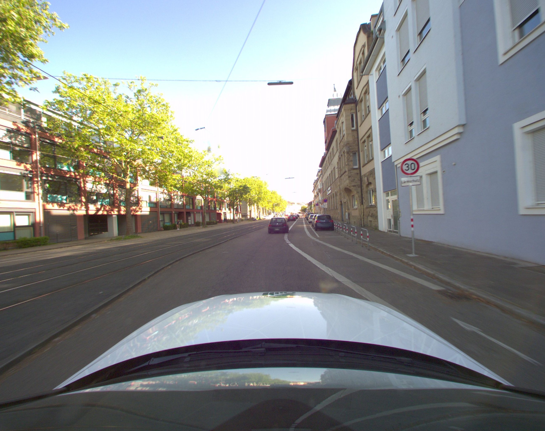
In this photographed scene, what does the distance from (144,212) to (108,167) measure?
1093 centimetres

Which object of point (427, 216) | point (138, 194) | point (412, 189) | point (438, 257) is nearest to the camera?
point (438, 257)

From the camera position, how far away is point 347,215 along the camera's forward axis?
24.3 meters

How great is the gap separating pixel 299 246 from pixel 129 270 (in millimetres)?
6495

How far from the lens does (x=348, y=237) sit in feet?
41.0

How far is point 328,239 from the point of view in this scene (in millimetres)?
12039

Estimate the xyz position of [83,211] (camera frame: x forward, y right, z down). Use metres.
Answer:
(21.75, -20.60, -0.32)

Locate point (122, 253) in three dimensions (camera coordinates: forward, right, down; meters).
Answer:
(9.29, -6.99, 1.77)

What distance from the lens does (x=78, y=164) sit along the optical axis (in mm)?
21593

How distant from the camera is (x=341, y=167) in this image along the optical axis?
21.7m

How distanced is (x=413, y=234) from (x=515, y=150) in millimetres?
5771

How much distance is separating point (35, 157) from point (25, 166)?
109 cm

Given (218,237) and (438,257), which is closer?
(438,257)

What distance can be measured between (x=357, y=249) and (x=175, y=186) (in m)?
24.6

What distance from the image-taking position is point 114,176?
83.5 feet

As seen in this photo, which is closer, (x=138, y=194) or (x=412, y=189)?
(x=412, y=189)

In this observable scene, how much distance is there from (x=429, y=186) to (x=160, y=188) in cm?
3601

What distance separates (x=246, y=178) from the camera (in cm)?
5478

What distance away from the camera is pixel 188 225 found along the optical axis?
38.1 m

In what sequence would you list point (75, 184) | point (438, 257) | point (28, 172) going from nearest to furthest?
point (438, 257) < point (28, 172) < point (75, 184)

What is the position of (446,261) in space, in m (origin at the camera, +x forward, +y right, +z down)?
(5.60, 4.68, 1.29)

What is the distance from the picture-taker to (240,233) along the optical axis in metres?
16.5

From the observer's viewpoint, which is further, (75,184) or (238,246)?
(75,184)
